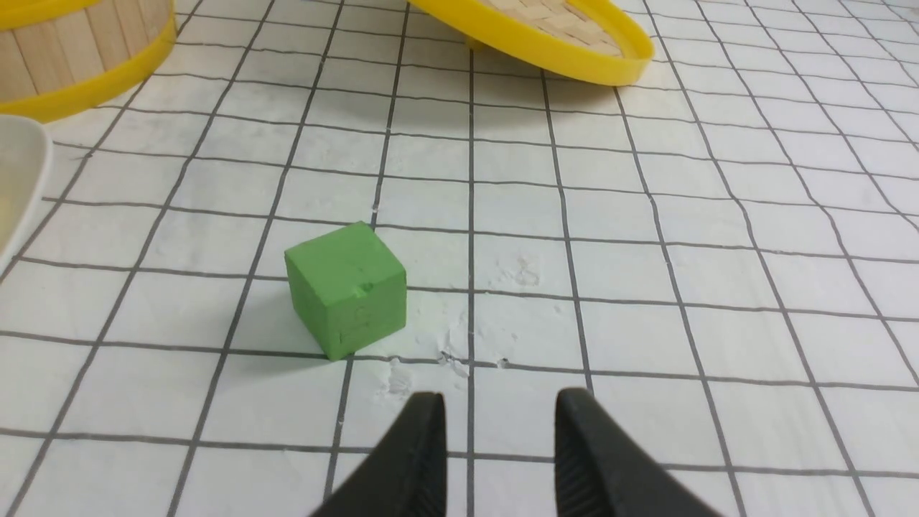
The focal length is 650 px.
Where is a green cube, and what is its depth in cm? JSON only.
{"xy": [346, 271], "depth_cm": 24.0}
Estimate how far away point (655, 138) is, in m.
0.391
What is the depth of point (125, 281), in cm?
27.4
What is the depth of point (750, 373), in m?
0.269
